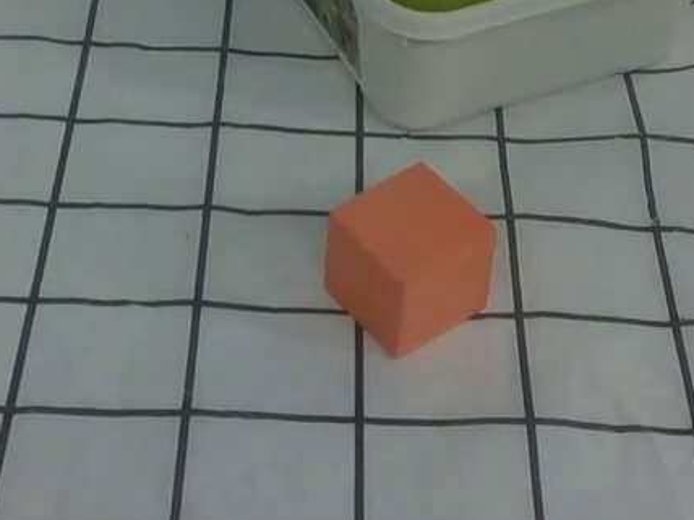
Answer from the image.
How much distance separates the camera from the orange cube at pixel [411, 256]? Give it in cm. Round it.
41
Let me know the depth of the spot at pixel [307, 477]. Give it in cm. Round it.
40
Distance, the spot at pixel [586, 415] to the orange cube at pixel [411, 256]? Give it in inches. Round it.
3
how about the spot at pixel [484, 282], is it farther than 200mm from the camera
yes
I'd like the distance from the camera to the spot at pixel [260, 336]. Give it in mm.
432
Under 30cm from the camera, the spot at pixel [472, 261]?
no
